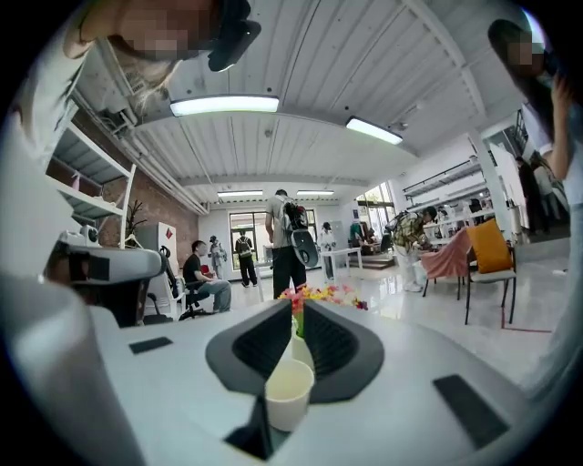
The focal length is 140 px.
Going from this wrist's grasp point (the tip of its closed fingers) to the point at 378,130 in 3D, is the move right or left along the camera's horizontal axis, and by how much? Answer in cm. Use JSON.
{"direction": "right", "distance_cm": 129.2}

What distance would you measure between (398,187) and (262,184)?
18.003 feet

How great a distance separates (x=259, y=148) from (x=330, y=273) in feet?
10.84

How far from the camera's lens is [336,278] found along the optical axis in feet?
9.85

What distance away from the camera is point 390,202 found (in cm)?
545.0

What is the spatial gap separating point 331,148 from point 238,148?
6.234ft

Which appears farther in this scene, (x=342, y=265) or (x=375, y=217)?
(x=375, y=217)

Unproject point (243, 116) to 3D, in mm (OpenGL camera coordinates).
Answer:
(-773, 1730, -1630)

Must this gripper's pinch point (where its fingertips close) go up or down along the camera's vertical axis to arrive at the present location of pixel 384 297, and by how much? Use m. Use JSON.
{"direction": "down", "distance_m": 0.952}

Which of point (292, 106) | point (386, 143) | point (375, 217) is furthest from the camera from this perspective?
point (375, 217)

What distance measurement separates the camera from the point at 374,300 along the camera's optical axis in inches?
70.17

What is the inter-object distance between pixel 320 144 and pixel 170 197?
3.77 meters

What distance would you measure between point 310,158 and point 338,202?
126.56 inches

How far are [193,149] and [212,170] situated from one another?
2.906ft

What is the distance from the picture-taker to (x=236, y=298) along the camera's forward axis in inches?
109.83

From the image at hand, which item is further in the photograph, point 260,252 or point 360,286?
point 260,252

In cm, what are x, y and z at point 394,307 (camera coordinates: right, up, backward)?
(130.1, -97.9, -144.7)

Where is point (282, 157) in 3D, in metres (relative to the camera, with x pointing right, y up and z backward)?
(-0.279, 1.649, -2.813)

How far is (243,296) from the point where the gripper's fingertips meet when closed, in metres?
3.35

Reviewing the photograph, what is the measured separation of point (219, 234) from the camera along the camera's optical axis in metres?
4.57

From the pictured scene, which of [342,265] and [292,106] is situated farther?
[342,265]

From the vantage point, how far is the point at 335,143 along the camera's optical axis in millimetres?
2462

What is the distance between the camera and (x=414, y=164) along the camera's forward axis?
2.99m

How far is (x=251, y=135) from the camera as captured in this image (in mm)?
2035

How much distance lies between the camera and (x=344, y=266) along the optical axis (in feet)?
16.28

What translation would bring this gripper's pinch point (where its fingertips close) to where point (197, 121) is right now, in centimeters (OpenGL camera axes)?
(-146.2, 171.7, -135.6)

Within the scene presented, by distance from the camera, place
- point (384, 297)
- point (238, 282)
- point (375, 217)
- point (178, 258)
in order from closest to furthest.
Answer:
1. point (384, 297)
2. point (178, 258)
3. point (238, 282)
4. point (375, 217)
